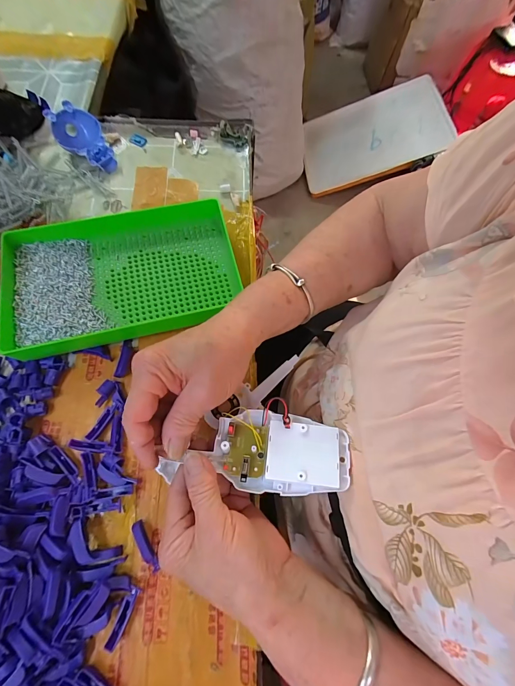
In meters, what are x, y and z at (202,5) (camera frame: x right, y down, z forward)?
(-0.132, -0.811, 0.744)

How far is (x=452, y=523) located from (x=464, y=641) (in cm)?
5.5

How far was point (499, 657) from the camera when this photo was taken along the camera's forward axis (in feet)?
0.474

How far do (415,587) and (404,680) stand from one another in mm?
79

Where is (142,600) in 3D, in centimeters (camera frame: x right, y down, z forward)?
(-9.6, 21.5, 25.9)

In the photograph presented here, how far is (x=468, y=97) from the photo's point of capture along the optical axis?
4.187 ft

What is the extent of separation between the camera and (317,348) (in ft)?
1.211

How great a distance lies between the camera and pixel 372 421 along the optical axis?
21.8 cm

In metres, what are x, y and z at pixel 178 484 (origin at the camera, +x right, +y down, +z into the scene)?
(-0.063, 0.112, 0.245)

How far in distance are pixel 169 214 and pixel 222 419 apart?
0.256 meters

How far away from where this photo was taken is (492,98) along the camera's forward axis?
4.023 ft

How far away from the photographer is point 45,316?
0.325 metres

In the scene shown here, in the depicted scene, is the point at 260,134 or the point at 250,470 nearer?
the point at 250,470

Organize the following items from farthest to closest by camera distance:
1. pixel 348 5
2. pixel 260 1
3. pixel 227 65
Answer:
pixel 348 5 → pixel 227 65 → pixel 260 1

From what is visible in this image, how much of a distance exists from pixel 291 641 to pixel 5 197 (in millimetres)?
501

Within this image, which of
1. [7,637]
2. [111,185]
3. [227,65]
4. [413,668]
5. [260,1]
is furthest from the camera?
[227,65]

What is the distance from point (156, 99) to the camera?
4.358 ft

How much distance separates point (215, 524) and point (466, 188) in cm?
28.6

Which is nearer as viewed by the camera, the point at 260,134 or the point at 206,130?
the point at 206,130

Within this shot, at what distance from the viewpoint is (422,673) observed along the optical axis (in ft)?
0.669

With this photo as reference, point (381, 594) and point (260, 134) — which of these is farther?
point (260, 134)

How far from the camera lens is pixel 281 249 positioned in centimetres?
122.1

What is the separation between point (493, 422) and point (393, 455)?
0.060 meters
